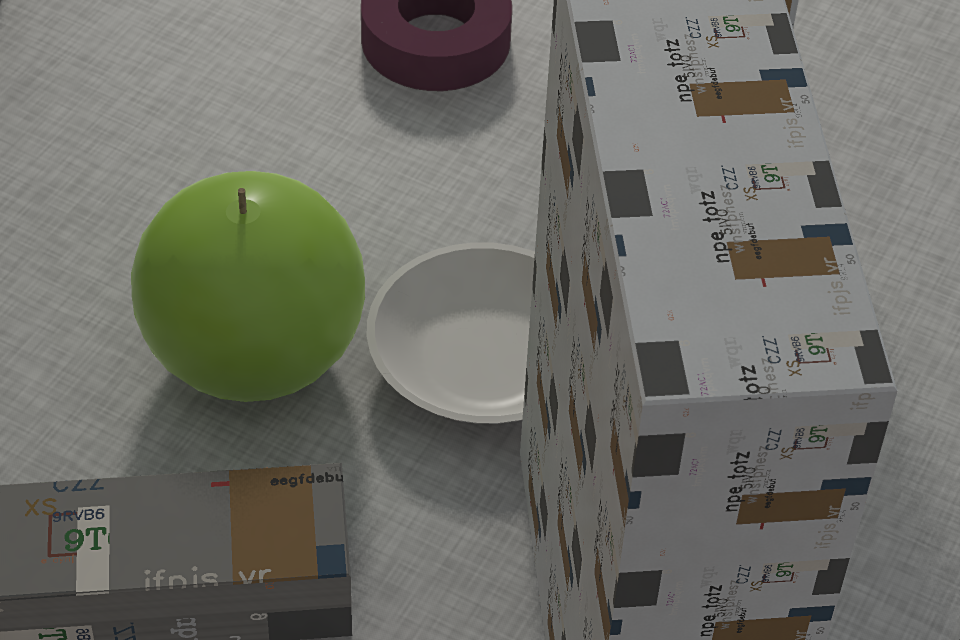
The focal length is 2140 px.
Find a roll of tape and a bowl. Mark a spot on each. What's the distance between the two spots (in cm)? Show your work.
Roll of tape: at (436, 50), depth ≈ 86.4 cm
Bowl: at (457, 331), depth ≈ 78.6 cm
Difference across the image ≈ 11.4 cm
Depth difference = 86.4 − 78.6 = 7.8 cm
Straight-line distance = √(difference across the image² + depth difference²) = √(11.4² + 7.8²) = 13.8 cm
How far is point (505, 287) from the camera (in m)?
0.797
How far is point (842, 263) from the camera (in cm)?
50.9
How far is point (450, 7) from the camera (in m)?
0.902
